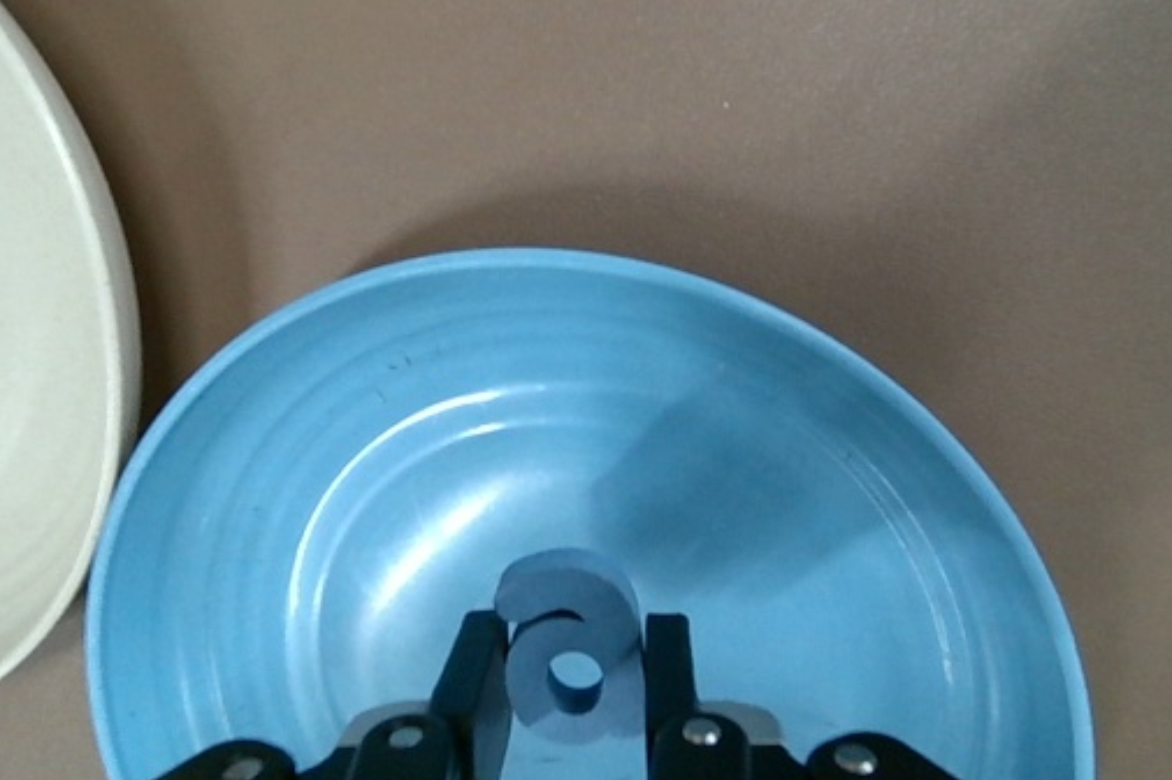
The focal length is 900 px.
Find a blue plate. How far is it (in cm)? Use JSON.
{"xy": [439, 419], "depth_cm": 18.8}
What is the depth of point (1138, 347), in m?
0.165
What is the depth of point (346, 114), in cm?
18.2
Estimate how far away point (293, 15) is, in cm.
17.9
